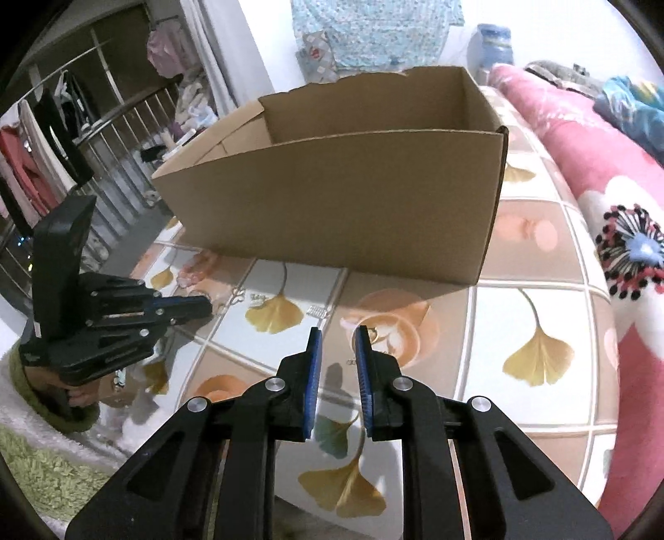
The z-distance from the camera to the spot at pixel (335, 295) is 0.204 meters.
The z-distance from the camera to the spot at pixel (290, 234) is 0.197 meters.
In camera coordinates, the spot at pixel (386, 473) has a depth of 0.112 meters.
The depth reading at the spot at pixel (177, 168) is 0.215 meters.
